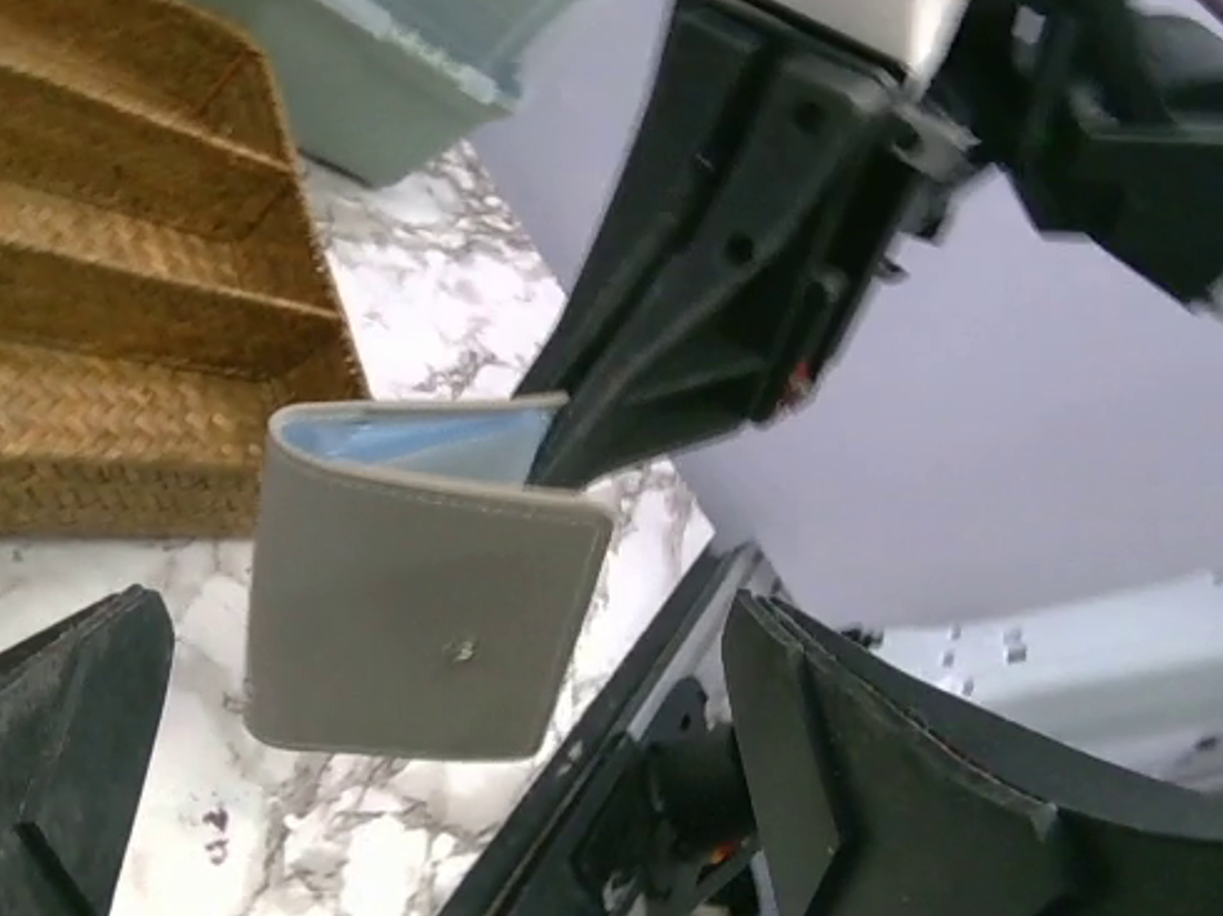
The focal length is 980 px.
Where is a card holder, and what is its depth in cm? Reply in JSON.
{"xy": [423, 580], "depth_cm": 20.3}
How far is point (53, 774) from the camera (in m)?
0.113
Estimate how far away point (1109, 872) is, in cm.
6.1
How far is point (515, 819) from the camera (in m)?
0.475
